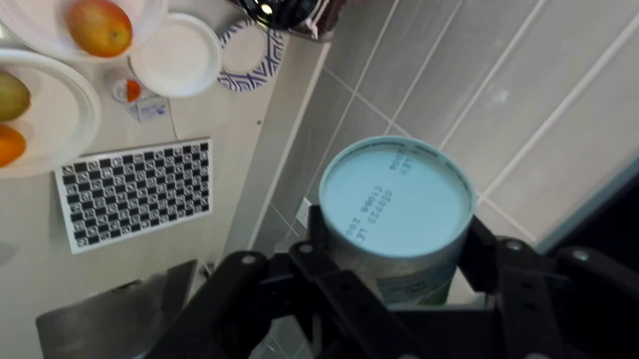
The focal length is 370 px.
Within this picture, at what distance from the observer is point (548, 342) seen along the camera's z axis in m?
0.073

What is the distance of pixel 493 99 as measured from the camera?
21.24 inches

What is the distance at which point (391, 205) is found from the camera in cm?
14.3

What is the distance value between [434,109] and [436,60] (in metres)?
0.077

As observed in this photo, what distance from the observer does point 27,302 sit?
83.0cm

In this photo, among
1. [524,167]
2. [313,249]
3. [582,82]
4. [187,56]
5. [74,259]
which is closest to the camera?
[313,249]

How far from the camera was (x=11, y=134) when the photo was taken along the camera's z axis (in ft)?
1.742

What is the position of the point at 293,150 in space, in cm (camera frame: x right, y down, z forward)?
(-6.5, -7.3, 84.3)

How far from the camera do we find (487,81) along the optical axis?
0.539 metres

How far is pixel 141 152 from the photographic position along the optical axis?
0.736 m

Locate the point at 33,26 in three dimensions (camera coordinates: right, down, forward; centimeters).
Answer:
(-39.0, -21.0, 49.5)

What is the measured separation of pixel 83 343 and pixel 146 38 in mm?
988

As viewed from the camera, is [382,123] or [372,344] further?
[382,123]

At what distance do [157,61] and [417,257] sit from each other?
639mm

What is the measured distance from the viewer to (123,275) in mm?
975

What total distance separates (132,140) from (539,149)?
0.705m

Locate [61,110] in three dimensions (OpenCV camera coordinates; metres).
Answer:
(-0.422, -0.116, 0.594)

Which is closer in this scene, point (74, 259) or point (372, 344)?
point (372, 344)

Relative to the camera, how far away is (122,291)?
3.439 ft

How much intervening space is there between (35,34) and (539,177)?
726 mm

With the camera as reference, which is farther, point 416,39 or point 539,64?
point 416,39

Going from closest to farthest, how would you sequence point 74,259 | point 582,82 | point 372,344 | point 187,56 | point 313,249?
point 372,344
point 313,249
point 582,82
point 187,56
point 74,259

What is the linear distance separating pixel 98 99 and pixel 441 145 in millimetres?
573
